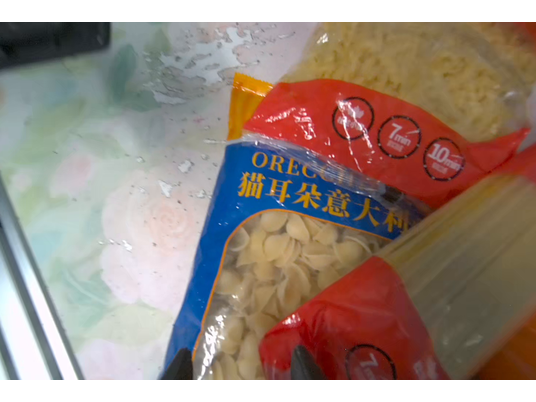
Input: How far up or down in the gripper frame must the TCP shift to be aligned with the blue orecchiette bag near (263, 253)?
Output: Up: 0.7 centimeters.
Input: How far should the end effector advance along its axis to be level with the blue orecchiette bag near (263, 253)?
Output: 5.4 centimeters.
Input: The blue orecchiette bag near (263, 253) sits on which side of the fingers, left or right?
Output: Right.
